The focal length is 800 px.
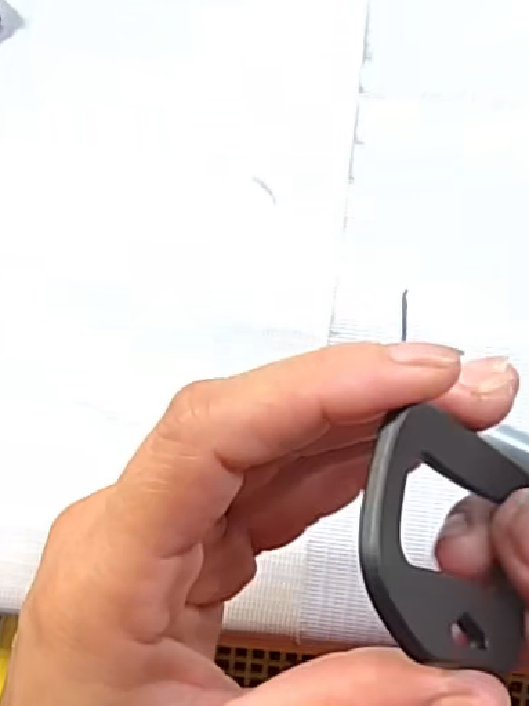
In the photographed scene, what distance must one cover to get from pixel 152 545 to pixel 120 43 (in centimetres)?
18.5

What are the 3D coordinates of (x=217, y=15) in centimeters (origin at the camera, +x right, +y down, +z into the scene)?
(-1.5, -10.5, 26.0)

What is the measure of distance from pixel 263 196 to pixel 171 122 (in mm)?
38

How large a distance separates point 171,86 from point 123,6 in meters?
0.031

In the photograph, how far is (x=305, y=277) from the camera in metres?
0.242

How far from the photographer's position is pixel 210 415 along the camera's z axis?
12.7 centimetres

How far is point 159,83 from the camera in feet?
0.847

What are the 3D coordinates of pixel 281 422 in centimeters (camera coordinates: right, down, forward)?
(0.3, 1.1, 12.7)

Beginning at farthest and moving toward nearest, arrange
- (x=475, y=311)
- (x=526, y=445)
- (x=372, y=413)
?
(x=475, y=311), (x=526, y=445), (x=372, y=413)

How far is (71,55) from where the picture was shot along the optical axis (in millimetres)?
259

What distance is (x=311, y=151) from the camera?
250mm

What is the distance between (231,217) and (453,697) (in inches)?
6.28

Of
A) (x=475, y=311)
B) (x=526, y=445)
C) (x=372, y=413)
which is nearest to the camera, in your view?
(x=372, y=413)

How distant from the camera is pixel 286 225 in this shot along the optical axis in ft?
0.807

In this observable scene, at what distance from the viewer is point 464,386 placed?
0.466 ft

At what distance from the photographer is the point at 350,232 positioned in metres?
0.246

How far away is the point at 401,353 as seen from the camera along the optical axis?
0.422 ft

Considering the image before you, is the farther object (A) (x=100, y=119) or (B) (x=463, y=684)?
(A) (x=100, y=119)

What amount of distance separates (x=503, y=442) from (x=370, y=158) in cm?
10.8

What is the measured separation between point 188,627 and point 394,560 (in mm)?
70

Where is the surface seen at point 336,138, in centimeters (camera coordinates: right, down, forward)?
(2.1, -6.4, 25.0)

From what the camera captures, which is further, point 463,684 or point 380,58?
point 380,58

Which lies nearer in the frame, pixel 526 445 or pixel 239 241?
pixel 526 445
